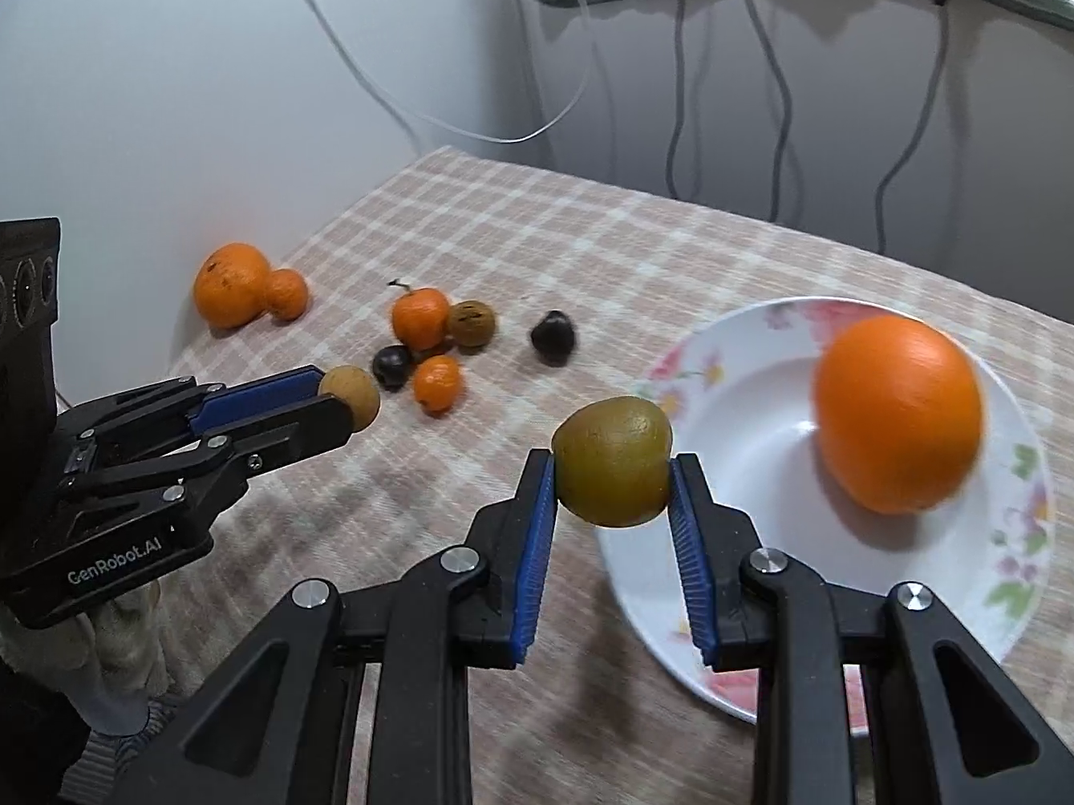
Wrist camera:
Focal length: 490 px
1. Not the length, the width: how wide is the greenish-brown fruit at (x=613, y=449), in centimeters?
2.7 centimeters
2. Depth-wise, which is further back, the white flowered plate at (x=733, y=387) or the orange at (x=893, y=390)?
the white flowered plate
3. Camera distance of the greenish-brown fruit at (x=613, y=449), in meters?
0.111 meters
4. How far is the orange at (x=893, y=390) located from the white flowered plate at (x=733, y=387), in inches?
3.0 inches
